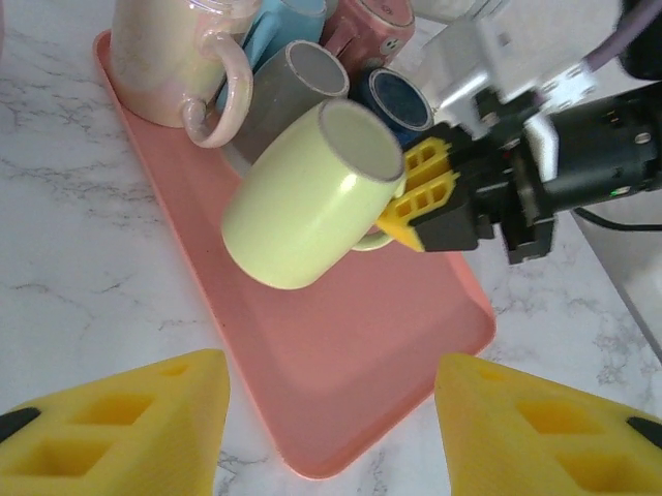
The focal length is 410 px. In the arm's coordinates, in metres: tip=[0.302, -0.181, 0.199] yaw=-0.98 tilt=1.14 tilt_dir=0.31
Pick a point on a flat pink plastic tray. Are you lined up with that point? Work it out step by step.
Flat pink plastic tray: pixel (341, 414)
Spot straight below the gripper: (171, 438)
Error right in the picture ≈ 0.116 m
Error up in the picture ≈ 0.024 m
Picture right, in the arm's axes = (cos(yaw), sin(yaw)) = (cos(-0.98), sin(-0.98)) = (0.557, -0.830)
Picture up, in the arm's axes = (-sin(yaw), cos(yaw)) = (0.830, 0.557)
Move = error right * picture right + error up * picture up = 0.116 * (0.557, -0.830) + 0.024 * (0.830, 0.557) = (0.085, -0.083) m
Goal = tip + move = (0.302, -0.181) + (0.085, -0.083) = (0.387, -0.264) m
Distance to move = sqrt(0.085^2 + (-0.083)^2) = 0.119 m
Lined up (within 0.02 m)? 0.119 >= 0.02, so no
